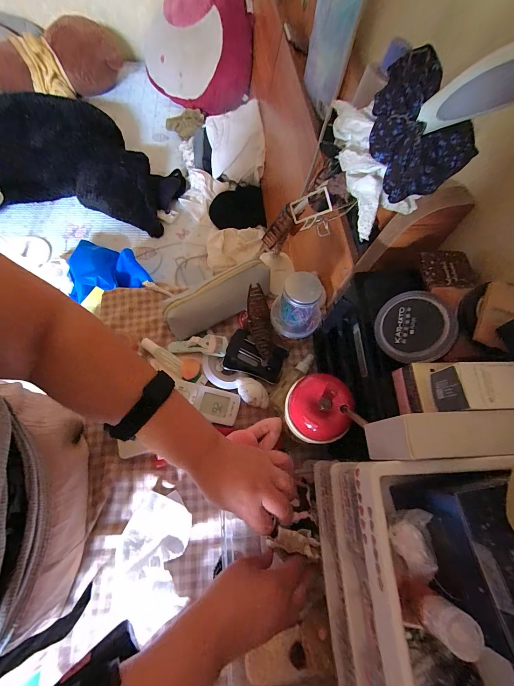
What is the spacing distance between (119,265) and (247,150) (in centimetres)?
62.7

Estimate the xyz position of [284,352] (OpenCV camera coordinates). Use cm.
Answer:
(4.8, 1.7, 49.3)

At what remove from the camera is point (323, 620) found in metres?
0.323

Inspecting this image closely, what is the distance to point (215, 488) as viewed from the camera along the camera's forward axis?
31.1 centimetres

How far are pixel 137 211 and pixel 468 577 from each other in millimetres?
1219

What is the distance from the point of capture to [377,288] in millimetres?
335

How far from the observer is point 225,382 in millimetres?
467

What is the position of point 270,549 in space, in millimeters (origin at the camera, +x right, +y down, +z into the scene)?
(16, 256, 354)

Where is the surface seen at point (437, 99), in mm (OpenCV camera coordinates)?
(151, -204, 239)

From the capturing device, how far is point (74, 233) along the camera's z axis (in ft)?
3.302

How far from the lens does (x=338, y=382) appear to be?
1.092 feet

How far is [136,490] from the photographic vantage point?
40.9 centimetres

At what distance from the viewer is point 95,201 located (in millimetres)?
1019

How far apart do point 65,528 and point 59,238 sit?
1.033 m

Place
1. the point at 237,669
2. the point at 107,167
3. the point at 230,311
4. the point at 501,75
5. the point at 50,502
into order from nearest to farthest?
the point at 501,75 → the point at 50,502 → the point at 237,669 → the point at 230,311 → the point at 107,167

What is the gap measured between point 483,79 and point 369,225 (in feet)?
0.415

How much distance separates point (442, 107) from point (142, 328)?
0.492 meters

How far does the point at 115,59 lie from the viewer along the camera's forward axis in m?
1.185

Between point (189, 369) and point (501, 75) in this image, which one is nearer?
point (501, 75)

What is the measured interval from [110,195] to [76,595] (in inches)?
44.90

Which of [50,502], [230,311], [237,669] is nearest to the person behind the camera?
[50,502]

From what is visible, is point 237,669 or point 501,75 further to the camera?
point 237,669
